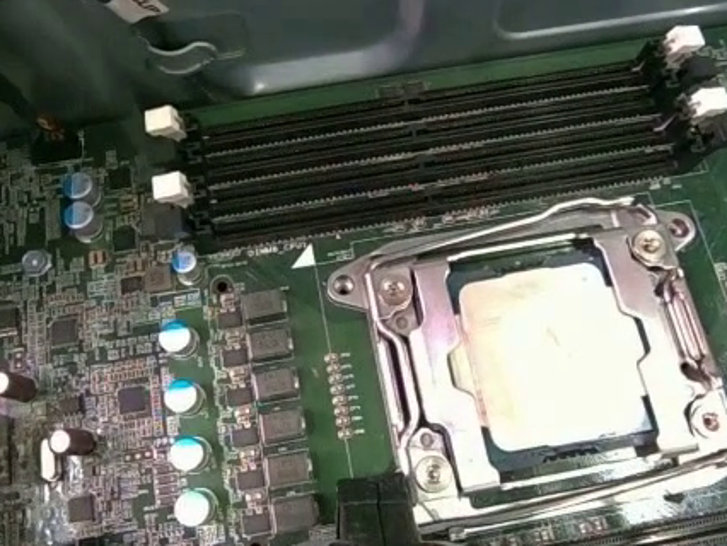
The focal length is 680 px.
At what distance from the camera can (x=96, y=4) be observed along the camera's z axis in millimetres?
153

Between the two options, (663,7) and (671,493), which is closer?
(671,493)

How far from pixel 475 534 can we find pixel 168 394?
0.081m

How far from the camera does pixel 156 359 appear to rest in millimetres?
175

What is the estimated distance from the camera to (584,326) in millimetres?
174

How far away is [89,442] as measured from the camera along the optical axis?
0.166 meters

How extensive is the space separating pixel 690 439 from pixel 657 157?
7.7cm

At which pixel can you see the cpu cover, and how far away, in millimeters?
(403,342), 173 millimeters

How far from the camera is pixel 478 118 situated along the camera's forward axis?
196 millimetres

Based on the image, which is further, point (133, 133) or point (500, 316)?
point (133, 133)

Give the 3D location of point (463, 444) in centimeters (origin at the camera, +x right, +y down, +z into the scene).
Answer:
(2.4, 4.1, 16.5)

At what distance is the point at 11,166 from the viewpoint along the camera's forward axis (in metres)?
0.190

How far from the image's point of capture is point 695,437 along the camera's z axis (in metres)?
0.168

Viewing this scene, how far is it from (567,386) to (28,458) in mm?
135

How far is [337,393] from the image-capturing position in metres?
0.174

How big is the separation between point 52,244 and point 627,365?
0.509ft

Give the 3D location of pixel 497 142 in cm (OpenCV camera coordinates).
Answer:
(3.9, -3.8, 19.6)

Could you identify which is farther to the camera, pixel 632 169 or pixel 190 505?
pixel 632 169
